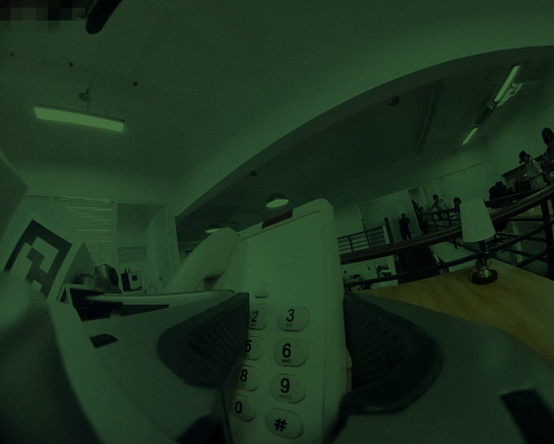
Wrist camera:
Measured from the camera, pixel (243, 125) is one hundred eighty-two centimetres away.
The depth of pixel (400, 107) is two hundred fifty-three centimetres.
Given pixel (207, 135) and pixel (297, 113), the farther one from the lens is pixel (207, 135).
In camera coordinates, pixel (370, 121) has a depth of three hundred three centimetres.
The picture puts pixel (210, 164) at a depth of two hundred twenty-eight centimetres.
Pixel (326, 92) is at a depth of one hundred fifteen centimetres.
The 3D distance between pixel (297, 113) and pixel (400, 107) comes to three hundred twenty centimetres.
